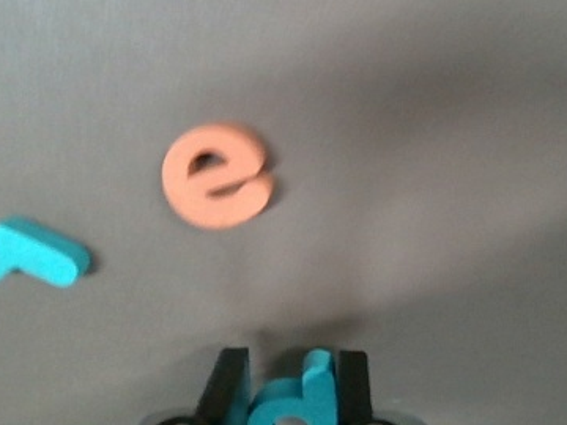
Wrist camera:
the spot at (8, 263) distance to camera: 0.164 meters.
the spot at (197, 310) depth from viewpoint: 0.173 meters.
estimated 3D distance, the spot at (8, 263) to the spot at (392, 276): 0.100 meters.
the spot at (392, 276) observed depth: 0.164 meters.
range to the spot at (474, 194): 0.154 meters.
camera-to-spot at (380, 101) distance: 0.149 meters.
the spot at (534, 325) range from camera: 0.164 meters.
